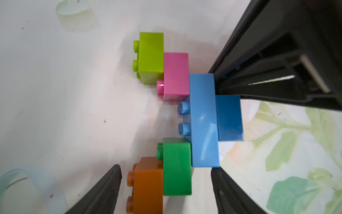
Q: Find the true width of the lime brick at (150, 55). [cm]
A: Something like 2 centimetres.
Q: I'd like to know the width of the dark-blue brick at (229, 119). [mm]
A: Probably around 20 millimetres.
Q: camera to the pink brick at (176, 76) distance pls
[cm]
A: 10 centimetres or so.
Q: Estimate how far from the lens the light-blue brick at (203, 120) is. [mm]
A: Close to 91 millimetres.
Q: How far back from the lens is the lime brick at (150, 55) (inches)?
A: It's about 4 inches away.
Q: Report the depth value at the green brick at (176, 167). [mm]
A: 87 millimetres or so.
